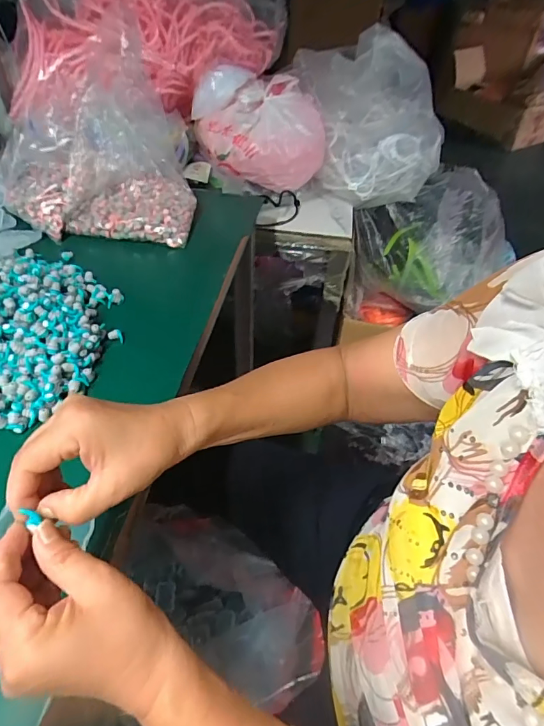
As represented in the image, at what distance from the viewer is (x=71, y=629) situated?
217mm

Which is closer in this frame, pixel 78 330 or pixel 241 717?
pixel 241 717

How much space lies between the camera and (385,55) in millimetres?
798

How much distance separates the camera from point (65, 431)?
0.833 feet

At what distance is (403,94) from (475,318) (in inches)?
30.60

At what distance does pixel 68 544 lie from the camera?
253mm

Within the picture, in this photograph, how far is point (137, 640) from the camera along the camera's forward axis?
22.9 centimetres

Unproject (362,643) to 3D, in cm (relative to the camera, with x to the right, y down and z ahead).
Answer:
(7.4, 23.0, 34.9)

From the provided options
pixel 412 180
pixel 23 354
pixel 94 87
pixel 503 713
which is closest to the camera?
pixel 503 713

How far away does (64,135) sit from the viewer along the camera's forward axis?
70.4 cm

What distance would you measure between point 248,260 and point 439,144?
495mm

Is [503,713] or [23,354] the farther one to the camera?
[23,354]

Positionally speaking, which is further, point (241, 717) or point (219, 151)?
point (219, 151)

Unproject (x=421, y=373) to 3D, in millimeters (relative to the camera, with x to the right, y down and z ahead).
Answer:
(113, 8, 322)

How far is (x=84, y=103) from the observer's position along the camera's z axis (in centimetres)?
61.2

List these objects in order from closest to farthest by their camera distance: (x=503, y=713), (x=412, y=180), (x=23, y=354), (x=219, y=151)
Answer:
1. (x=503, y=713)
2. (x=23, y=354)
3. (x=219, y=151)
4. (x=412, y=180)

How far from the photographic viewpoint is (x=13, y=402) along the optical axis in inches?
16.57

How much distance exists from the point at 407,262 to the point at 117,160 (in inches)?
23.44

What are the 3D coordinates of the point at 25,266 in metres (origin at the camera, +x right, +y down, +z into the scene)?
(-0.290, -0.114, 0.500)

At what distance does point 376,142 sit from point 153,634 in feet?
2.982

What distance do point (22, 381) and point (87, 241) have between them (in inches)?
12.38

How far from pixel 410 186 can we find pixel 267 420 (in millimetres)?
725

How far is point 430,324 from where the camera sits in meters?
0.330
